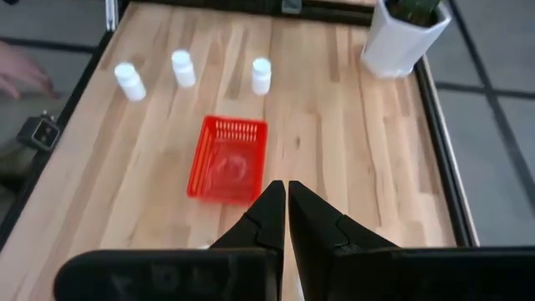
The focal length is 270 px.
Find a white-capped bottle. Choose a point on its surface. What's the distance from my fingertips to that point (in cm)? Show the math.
Where the fingertips would meet: pixel (291, 196), depth ≈ 10.9 cm
White-capped bottle: pixel (261, 80), depth ≈ 55.5 cm
Forward = object depth - fingertip depth = 55.5 - 10.9 = 44.6 cm
Right of the fingertips ≈ -1.9 cm
Down from the fingertips ≈ -16.0 cm
Straight-line distance = sqrt(forward^2 + right^2 + down^2) = sqrt(44.6^2 + (-1.9)^2 + (-16.0)^2) = 47.4 cm
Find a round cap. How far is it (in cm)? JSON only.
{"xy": [261, 63], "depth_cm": 54.1}
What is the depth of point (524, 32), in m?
2.00
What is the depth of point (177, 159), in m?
0.51
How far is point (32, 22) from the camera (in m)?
1.72
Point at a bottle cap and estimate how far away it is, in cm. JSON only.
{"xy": [180, 58], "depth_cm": 53.4}
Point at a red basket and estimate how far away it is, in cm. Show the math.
Pixel: (227, 170)
Edges: (222, 201), (232, 119)
Size in the image = sqrt((232 - 222)^2 + (201 - 119)^2) = 83 px
Actual size ≈ 14.7 cm
Distance = focal length * actual size / size in the image = 270 * 14.7 / 83 = 47.8 cm
